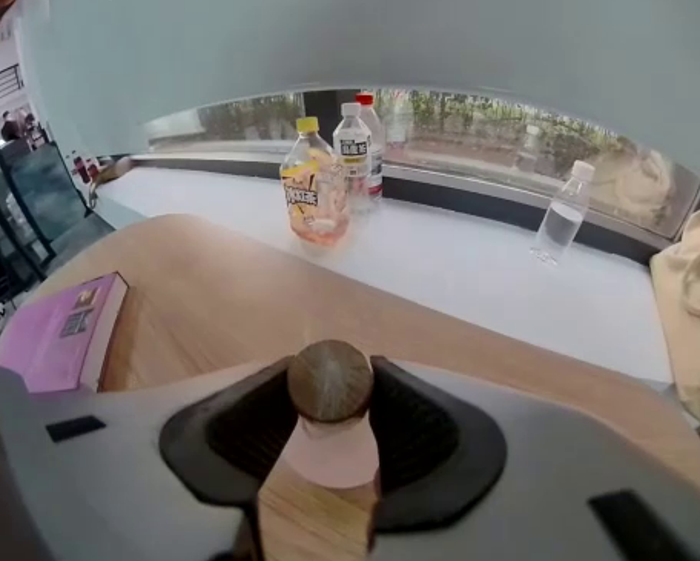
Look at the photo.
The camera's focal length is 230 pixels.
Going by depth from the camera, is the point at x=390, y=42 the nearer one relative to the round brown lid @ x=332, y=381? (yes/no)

no

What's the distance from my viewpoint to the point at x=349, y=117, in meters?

0.307 meters

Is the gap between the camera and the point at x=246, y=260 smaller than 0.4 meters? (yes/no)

yes

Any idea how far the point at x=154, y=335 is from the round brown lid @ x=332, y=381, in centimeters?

23.5 centimeters

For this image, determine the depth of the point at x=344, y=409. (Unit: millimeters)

76 millimeters

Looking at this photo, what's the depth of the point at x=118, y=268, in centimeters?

26.8 centimeters

